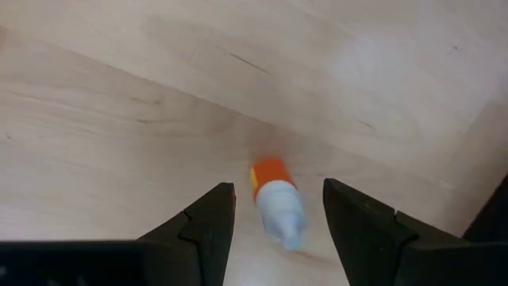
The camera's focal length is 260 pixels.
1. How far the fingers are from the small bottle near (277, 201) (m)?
0.019 m.
